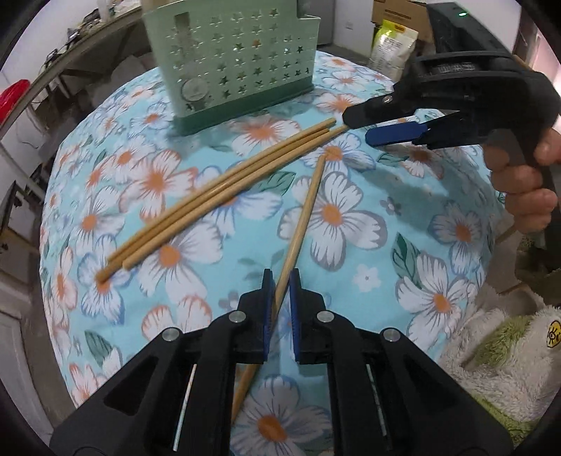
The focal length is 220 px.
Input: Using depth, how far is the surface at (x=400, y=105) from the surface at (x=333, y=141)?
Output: About 8.0 cm.
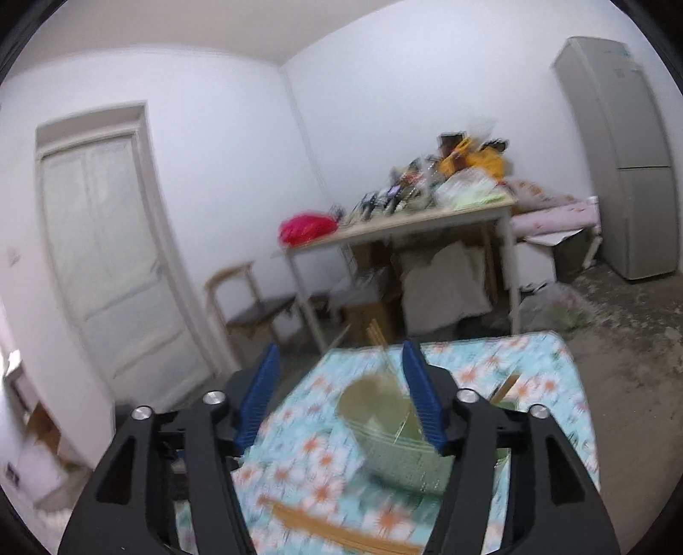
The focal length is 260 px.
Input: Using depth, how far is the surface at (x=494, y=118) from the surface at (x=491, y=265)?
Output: About 112.7 cm.
